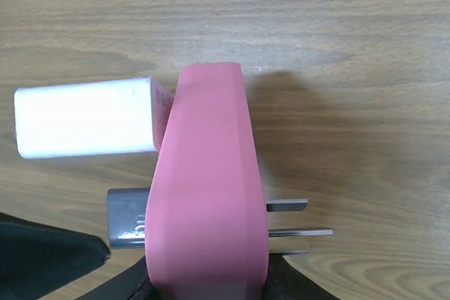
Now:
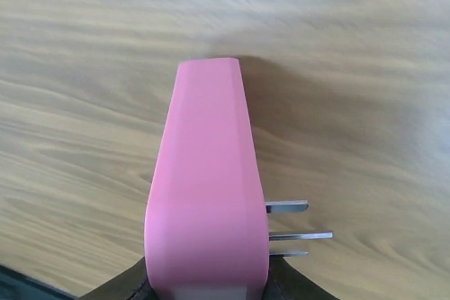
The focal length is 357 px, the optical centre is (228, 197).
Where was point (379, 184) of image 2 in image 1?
[338, 215]
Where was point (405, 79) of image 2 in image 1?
[340, 125]
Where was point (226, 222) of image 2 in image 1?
moved
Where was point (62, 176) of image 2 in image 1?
hidden
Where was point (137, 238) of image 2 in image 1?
hidden
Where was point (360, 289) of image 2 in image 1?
out of view
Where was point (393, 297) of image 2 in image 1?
out of view
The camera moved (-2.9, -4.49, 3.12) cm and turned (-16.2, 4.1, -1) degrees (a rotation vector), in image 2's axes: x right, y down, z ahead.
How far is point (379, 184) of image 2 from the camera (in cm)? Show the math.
Same point in image 1: (338, 215)
Lens distortion: small
With the camera's turn undone = (338, 215) rotated by (16.2, -4.1, 1) degrees = (313, 115)
Disparity in y = 115 - 184 = -69 px
Pixels from centre = 115 - 197 = -82 px
Depth = (focal length * move down - pixels from centre * move ahead) / disparity = (357 * (-4.49) - (-82) * 3.12) / (-69) = (-1602.93 - (-255.84)) / (-69) = -1347.09 / (-69) = 19.5 cm
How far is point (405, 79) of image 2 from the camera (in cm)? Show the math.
Same point in image 1: (340, 125)
Lens distortion: small
With the camera's turn undone = (340, 125) rotated by (16.2, -4.1, 1) degrees = (325, 15)
Disparity in x = 325 - 405 = -80 px
Pixels from centre = 325 - 228 = 97 px
Depth = (focal length * move right - pixels from centre * move ahead) / disparity = (357 * (-2.9) - 97 * 3.12) / (-80) = (-1035.3 - 302.64) / (-80) = -1337.94 / (-80) = 16.7 cm
